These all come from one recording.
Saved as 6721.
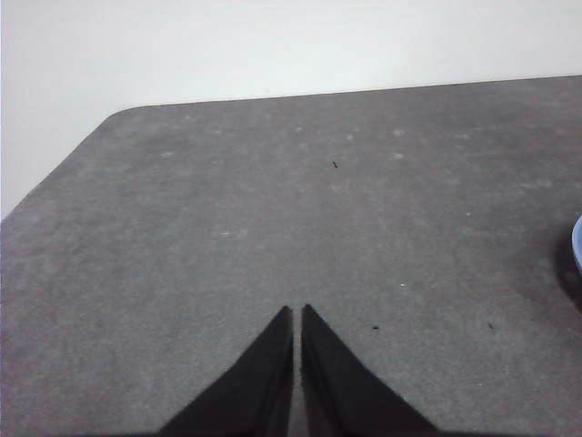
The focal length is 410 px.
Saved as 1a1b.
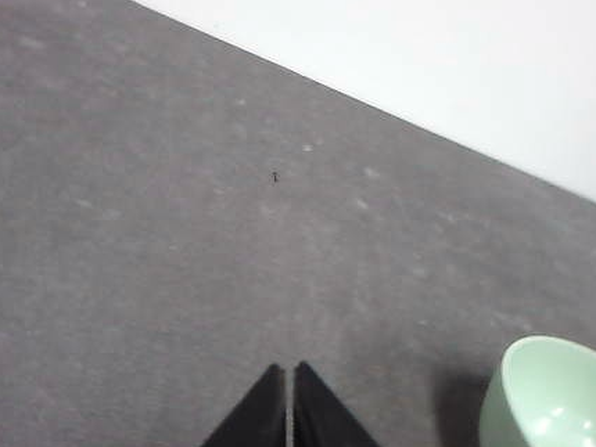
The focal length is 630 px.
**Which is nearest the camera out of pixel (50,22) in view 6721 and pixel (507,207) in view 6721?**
pixel (507,207) in view 6721

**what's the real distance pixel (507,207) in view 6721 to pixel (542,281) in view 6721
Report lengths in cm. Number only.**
10.2

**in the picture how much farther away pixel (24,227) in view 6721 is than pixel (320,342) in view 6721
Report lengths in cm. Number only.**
30.4

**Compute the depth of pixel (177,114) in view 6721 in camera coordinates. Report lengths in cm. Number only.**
66.2

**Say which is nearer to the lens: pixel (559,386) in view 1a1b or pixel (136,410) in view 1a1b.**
pixel (136,410) in view 1a1b

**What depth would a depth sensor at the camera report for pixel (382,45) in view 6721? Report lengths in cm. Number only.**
66.2

